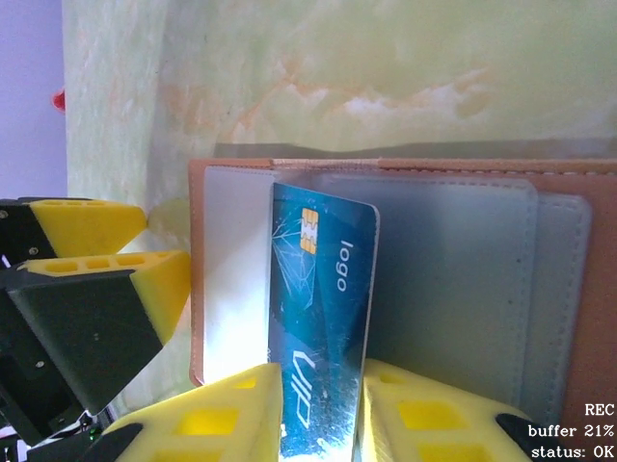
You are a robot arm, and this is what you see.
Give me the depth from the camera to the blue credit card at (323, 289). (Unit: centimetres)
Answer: approximately 9.0 centimeters
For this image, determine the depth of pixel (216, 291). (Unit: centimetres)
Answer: approximately 15.9 centimeters
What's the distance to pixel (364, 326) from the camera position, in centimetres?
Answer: approximately 8.0 centimeters
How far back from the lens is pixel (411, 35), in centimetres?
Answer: approximately 9.0 centimeters
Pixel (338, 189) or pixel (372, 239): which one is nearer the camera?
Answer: pixel (372, 239)
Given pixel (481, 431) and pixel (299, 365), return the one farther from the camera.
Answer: pixel (299, 365)
